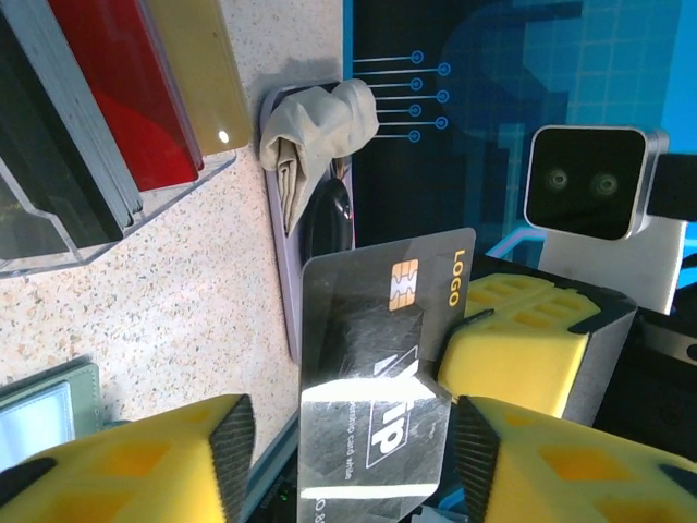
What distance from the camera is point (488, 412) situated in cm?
7.8

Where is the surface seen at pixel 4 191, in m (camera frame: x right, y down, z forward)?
(-0.121, -0.025, 0.148)

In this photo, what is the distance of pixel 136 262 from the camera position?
256 mm

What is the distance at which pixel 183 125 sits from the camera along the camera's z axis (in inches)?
7.43

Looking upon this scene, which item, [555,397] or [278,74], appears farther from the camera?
[278,74]

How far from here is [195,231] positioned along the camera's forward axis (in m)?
0.307

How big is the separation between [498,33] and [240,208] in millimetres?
452

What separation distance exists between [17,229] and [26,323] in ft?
0.195

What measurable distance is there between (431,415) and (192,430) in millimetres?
68

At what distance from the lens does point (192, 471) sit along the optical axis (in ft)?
0.198

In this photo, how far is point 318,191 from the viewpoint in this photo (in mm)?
484

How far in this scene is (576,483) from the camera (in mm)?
58

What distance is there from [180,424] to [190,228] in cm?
24.7

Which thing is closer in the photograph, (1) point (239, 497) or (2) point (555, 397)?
(1) point (239, 497)

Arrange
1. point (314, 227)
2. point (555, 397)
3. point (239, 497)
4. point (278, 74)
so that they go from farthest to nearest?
point (314, 227), point (278, 74), point (555, 397), point (239, 497)

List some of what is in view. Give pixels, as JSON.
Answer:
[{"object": "clear stand", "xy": [164, 202]}]

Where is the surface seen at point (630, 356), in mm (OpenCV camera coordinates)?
(104, 35, 154)

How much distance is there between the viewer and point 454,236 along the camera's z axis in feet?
0.339
